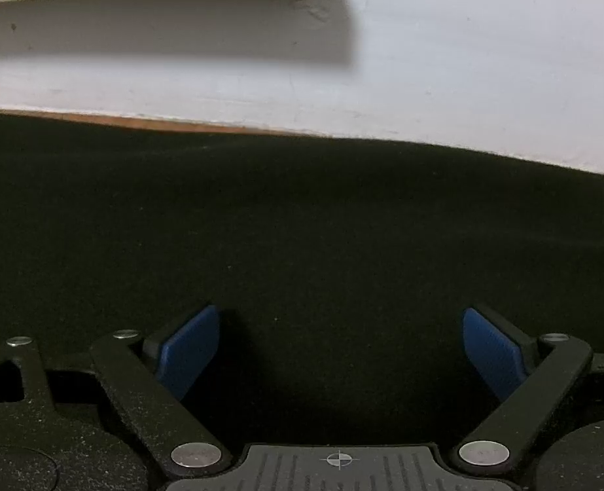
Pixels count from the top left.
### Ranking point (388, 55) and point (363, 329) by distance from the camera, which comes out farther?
Point (388, 55) is the farther one.

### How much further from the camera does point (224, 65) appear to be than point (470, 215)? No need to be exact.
I'd say 5 cm.

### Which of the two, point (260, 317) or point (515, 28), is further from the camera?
That would be point (515, 28).

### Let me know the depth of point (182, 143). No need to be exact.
Looks like 23 cm.

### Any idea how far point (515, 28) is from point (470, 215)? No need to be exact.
They're about 10 cm apart.

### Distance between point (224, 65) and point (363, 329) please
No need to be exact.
About 17 cm.

